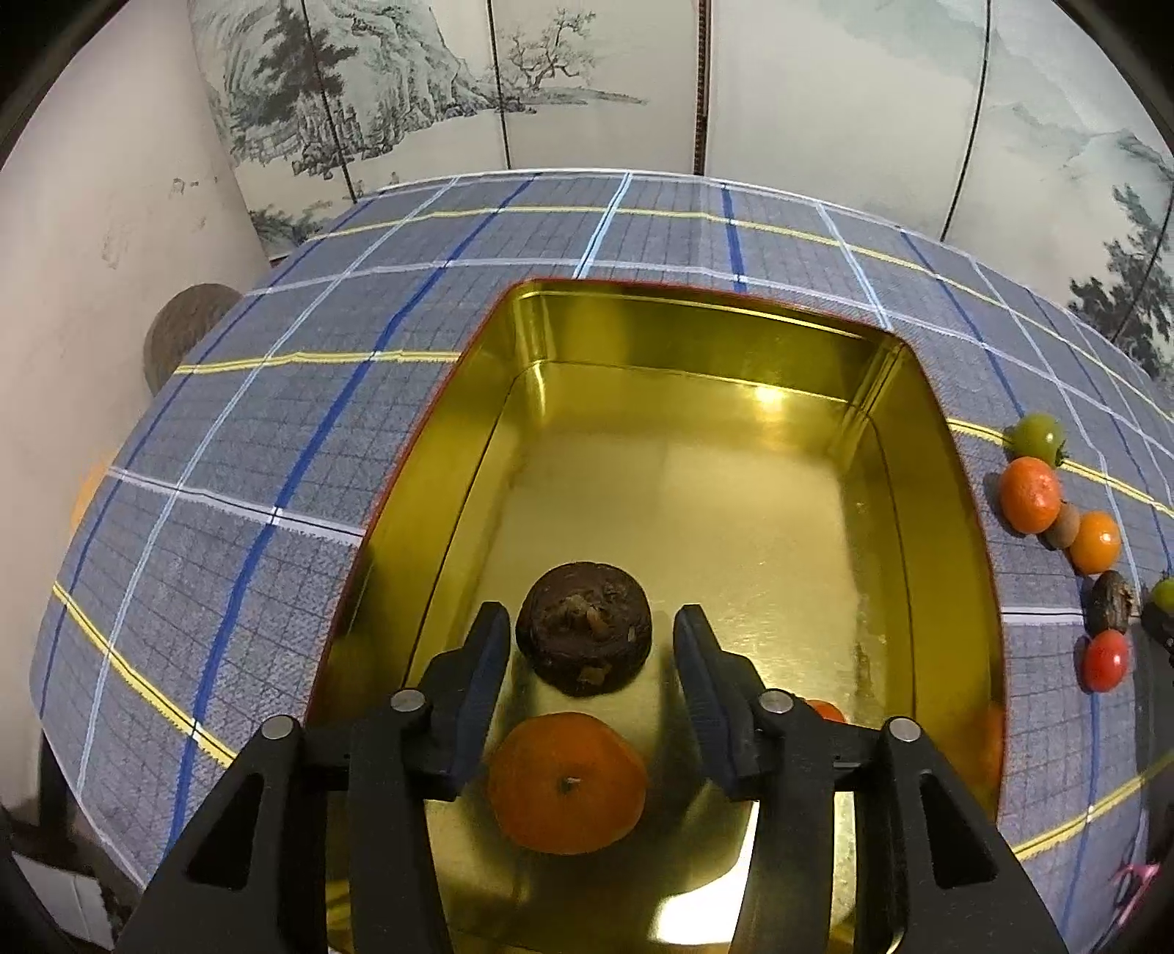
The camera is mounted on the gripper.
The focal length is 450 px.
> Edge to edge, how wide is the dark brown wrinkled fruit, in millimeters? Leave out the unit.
39
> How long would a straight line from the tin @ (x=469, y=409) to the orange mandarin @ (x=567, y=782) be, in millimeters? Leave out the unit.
124
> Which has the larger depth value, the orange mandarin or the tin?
tin
